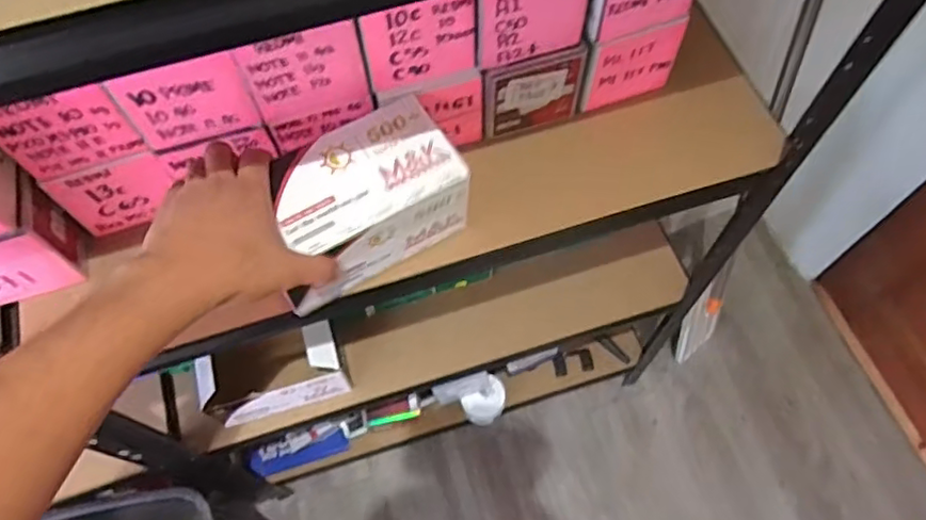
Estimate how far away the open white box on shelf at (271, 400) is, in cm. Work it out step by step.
Opposite edges: (197, 398), (341, 354)
Real size ≈ 19.7 cm
Size in pixels = √((341 - 197)² + (398 - 354)²) = 151 px
Focal length ≈ 660 px
Distance from the camera = focal length · real size / size in pixels = 660 · 19.7 / 151 = 86.1 cm
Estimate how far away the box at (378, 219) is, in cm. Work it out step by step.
Opposite edges: (285, 241), (454, 147)
Real size ≈ 16.7 cm
Size in pixels = √((454 - 285)² + (241 - 147)²) = 193 px
Distance from the camera = focal length · real size / size in pixels = 660 · 16.7 / 193 = 57.1 cm
